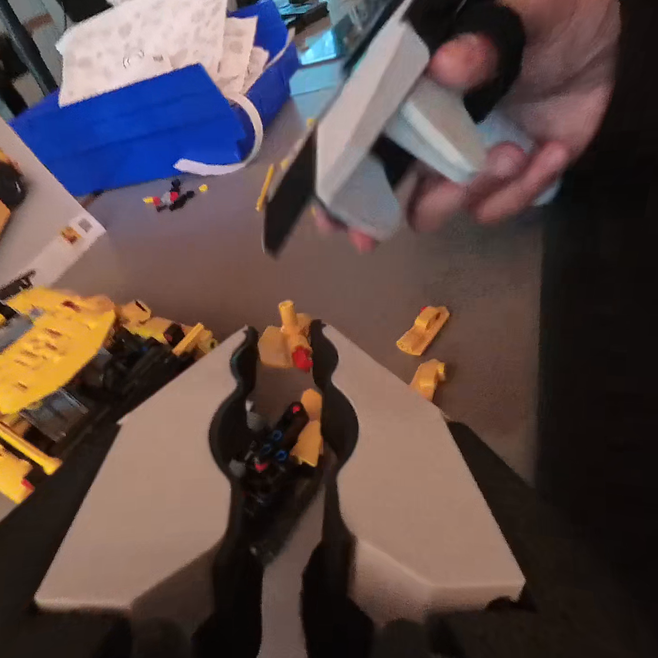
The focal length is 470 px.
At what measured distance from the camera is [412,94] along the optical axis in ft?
0.567

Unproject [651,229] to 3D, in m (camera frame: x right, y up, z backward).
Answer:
(0.154, 0.045, -0.250)

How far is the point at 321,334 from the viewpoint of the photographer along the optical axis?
0.431 ft

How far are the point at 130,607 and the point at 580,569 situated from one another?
2.47 inches

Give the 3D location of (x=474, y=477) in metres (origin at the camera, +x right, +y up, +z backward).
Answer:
(0.025, -0.027, -0.083)

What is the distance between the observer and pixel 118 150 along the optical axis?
55.3cm

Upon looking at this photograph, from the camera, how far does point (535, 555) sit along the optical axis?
69 millimetres

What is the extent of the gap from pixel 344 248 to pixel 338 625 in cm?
25.0

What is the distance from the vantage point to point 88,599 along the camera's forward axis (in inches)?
2.26

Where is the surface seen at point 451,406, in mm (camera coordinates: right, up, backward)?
(56, -39, -225)

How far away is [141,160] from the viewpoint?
0.559 metres

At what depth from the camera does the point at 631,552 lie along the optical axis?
14.5 centimetres

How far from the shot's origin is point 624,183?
28.6 cm

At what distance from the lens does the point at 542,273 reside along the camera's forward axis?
269 millimetres
